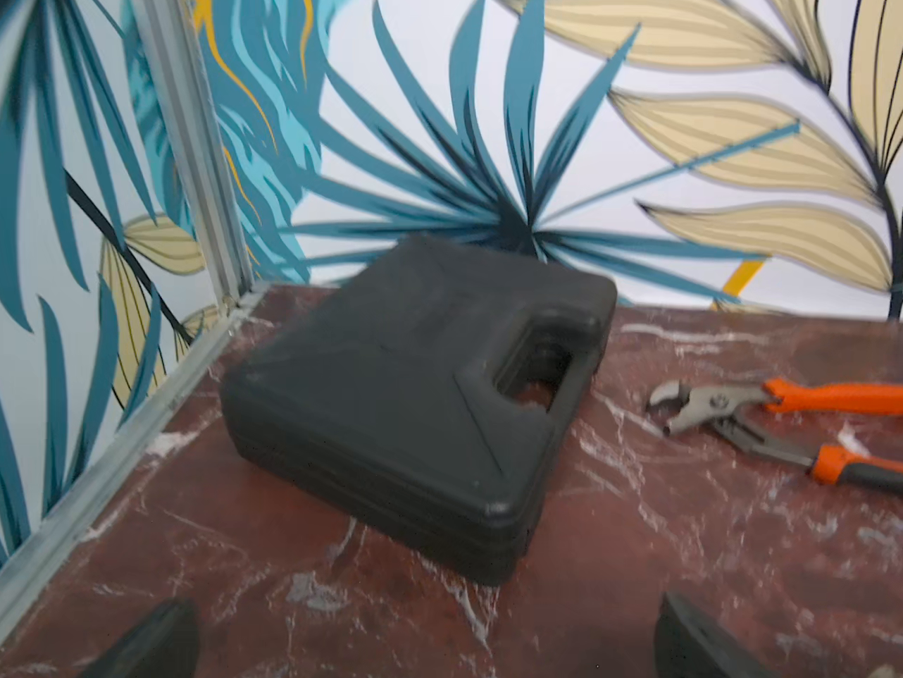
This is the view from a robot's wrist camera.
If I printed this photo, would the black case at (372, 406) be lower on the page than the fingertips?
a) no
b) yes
a) no
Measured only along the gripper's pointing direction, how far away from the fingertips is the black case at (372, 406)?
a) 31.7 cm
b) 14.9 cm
b) 14.9 cm
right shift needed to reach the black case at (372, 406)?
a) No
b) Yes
a) No
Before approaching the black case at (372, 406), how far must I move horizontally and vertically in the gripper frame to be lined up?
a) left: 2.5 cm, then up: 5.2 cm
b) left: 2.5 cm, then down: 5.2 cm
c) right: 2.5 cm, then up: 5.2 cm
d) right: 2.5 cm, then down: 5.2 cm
b) left: 2.5 cm, then down: 5.2 cm
